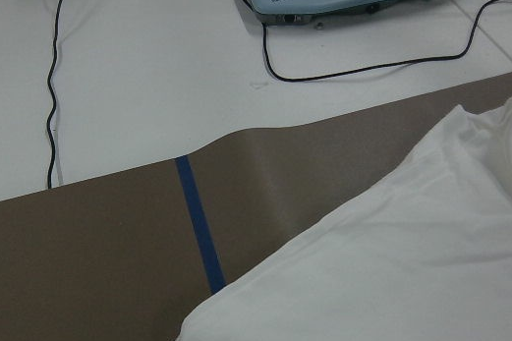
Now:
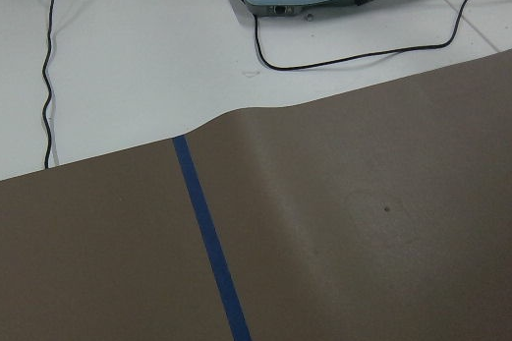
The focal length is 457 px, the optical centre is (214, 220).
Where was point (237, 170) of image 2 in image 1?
[240, 194]
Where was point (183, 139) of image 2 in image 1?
[186, 159]
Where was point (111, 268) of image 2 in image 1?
[109, 297]
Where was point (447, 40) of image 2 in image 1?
[462, 51]
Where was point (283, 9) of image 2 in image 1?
[292, 18]
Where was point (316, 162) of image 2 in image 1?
[323, 187]
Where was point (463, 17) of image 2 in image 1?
[478, 26]
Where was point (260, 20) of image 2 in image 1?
[269, 28]
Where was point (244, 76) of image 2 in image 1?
[251, 87]
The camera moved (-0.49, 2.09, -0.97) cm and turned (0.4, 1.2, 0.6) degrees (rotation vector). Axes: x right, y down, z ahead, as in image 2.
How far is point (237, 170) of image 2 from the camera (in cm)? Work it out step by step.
Match in image 1: (240, 194)
Lens distortion: small
With the camera's turn undone = (240, 194) rotated by (-0.4, -1.2, -0.6) degrees = (230, 197)
Disparity in y = 197 - 170 = 27 px
Pixels from centre = 197 - 220 = -23 px
Depth = (focal length × move down - pixels from centre × move ahead) / disparity = (457 × 2.09 - (-23) × (-0.97)) / 27 = (955.13 - 22.31) / 27 = 932.82 / 27 = 34.5 cm
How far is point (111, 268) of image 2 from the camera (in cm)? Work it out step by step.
Match in image 1: (109, 297)
Lens distortion: small
With the camera's turn undone = (109, 297) rotated by (-0.4, -1.2, -0.6) degrees = (100, 302)
Disparity in y = 302 - 268 = 34 px
Pixels from centre = 302 - 220 = 82 px
Depth = (focal length × move down - pixels from centre × move ahead) / disparity = (457 × 2.09 - 82 × (-0.97)) / 34 = (955.13 - (-79.54)) / 34 = 1034.67 / 34 = 30.4 cm
